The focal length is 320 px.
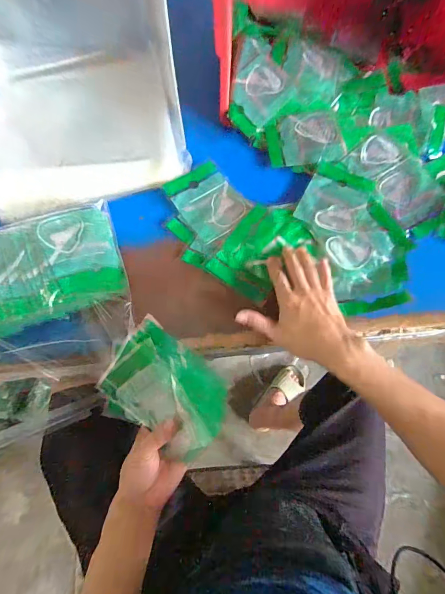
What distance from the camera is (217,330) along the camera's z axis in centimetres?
44.6

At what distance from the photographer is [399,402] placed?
0.351 meters

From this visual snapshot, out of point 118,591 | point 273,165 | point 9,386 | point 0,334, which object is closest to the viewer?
point 118,591

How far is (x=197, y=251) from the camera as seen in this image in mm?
493

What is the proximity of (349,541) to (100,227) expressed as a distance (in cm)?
60.0

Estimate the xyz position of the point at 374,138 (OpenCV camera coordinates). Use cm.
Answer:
(27.5, -28.6, 57.6)

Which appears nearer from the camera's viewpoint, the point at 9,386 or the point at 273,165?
the point at 273,165

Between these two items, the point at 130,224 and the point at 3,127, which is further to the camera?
the point at 3,127

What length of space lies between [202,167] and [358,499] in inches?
24.92

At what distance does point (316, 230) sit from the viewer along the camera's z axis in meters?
0.500

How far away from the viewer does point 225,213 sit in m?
0.524

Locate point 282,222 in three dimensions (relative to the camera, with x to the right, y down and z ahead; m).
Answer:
(0.095, -0.119, 0.507)

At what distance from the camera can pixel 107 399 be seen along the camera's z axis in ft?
1.394

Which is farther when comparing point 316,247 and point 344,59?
point 344,59

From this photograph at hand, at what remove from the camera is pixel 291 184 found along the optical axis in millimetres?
544

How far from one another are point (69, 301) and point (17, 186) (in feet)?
0.872

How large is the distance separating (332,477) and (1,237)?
2.115ft

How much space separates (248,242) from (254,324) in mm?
140

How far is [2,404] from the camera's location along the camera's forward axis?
0.980 metres

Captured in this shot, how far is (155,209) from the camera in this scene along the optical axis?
52.1 cm

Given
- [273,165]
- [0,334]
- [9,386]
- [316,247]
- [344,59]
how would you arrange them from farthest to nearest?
[9,386]
[344,59]
[273,165]
[316,247]
[0,334]

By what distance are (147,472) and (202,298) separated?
230 millimetres

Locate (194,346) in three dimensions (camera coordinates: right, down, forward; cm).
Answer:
(-3.8, 6.8, 43.6)
